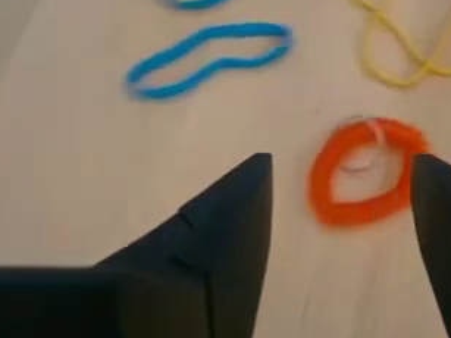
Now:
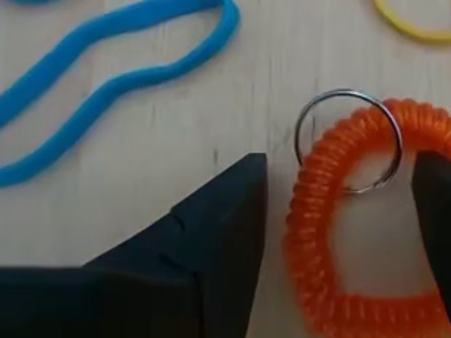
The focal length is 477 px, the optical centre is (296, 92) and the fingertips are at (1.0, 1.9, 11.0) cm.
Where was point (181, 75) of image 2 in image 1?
[254, 66]
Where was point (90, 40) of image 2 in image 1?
[211, 35]
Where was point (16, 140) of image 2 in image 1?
[164, 76]
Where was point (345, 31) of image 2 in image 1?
[345, 66]
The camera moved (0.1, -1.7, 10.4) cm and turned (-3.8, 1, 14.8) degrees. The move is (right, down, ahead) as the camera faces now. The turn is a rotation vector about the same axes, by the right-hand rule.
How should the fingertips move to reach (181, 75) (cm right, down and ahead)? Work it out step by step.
Match in image 1: (254, 66)
Lens distortion: small
Without the rotation = (254, 66) rotated by (3.8, -1, -14.8) degrees = (236, 47)
Shift in x = 236 - 181 = 55 px
Pixels from centre = 236 - 296 = -60 px
Depth = (focal length × move right - pixels from centre × move ahead) / shift = (477 × 0.1 - (-60) × 10.4) / 55 = (47.7 - (-624)) / 55 = 671.7 / 55 = 12.2 cm
Right of the camera = (x - centre x) × depth / focal length = (181 - 296) × 12.2 / 477 = -2.9 cm
Down from the camera = (y - centre y) × depth / focal length = (75 - 92) × 12.2 / 477 = -0.4 cm
From the fingertips = (right, down, depth) - fingertips = (-2.9, -0.4, 12.2) - (1.0, 1.9, 11.0) = (-3.9, -2.3, 1.2) cm
Between the fingers? no
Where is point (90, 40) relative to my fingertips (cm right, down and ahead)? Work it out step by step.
Match in image 1: (211, 35)
Lens distortion: small
Without the rotation = (211, 35) rotated by (3.8, -1, -14.8) degrees = (186, 28)
Shift in x = 186 - 90 = 96 px
Pixels from centre = 186 - 296 = -110 px
Depth = (focal length × move right - pixels from centre × move ahead) / shift = (477 × 0.1 - (-110) × 10.4) / 96 = (47.7 - (-1144)) / 96 = 1191.7 / 96 = 12.4 cm
Right of the camera = (x - centre x) × depth / focal length = (90 - 296) × 12.4 / 477 = -5.4 cm
Down from the camera = (y - centre y) × depth / focal length = (40 - 92) × 12.4 / 477 = -1.4 cm
From the fingertips = (right, down, depth) - fingertips = (-5.4, -1.4, 12.4) - (1.0, 1.9, 11.0) = (-6.4, -3.3, 1.4) cm
Between the fingers? no
